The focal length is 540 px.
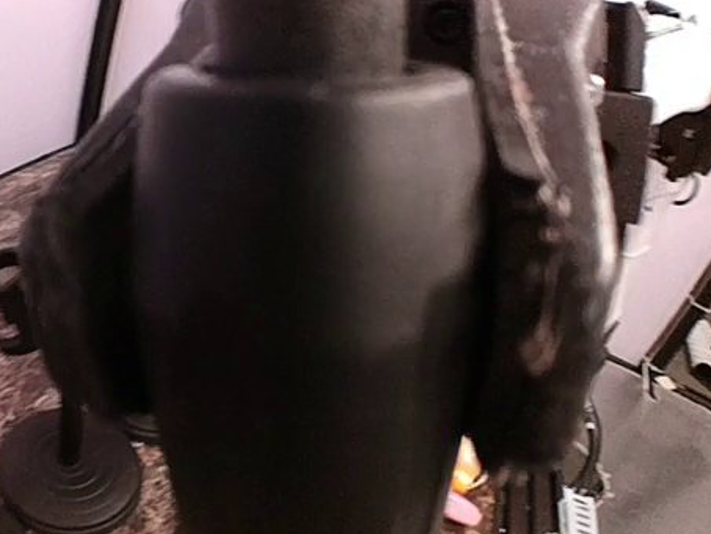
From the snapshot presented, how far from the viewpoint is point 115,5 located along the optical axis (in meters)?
0.71

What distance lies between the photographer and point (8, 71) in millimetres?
580

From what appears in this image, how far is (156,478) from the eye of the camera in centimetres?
36.9

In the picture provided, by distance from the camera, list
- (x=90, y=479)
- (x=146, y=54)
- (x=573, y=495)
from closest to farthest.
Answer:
(x=90, y=479) → (x=573, y=495) → (x=146, y=54)

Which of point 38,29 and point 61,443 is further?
point 38,29

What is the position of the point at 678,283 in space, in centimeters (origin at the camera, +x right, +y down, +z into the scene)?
(50.6, 2.2, 73.9)

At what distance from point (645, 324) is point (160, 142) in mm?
892

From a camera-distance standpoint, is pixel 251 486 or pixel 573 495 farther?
pixel 573 495

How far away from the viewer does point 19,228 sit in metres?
0.54

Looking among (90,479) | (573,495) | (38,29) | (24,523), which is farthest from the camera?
(38,29)

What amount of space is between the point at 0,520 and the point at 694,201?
87.6 cm

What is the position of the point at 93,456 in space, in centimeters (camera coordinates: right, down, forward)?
(-18.7, 13.7, 33.9)

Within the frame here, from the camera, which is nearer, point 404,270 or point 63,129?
point 404,270

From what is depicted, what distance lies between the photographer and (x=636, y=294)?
0.77 meters

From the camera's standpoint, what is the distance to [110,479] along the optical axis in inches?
13.04

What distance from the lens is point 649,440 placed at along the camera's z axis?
650 mm

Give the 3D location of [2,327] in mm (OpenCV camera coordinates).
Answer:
(-186, 32, 241)

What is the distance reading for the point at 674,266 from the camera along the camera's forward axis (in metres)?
0.73

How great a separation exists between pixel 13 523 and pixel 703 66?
56.1 centimetres

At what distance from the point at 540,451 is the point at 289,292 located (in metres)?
0.03

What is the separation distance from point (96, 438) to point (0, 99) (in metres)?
0.52

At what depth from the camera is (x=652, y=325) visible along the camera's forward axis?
77.8 cm

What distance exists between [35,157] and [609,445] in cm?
91.6
